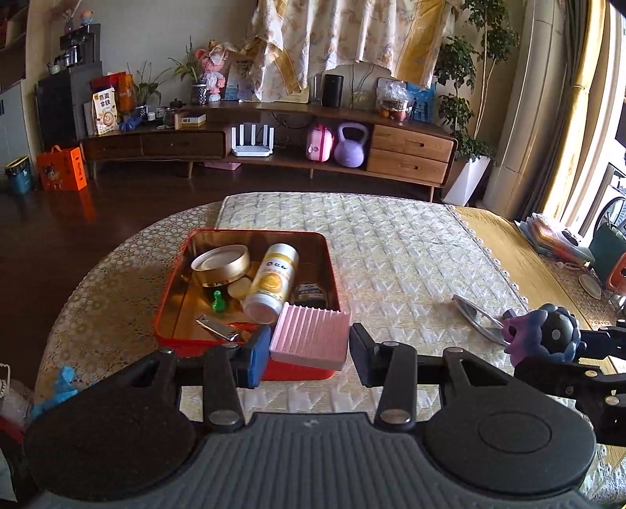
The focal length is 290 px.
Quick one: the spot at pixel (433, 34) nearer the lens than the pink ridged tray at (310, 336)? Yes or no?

No.

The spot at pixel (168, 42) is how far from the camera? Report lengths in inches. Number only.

54.2

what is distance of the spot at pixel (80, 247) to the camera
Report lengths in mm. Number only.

1133

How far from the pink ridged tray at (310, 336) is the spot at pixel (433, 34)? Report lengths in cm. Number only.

191.5

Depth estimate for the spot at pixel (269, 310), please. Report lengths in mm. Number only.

302

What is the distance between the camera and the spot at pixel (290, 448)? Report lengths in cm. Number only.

4.9

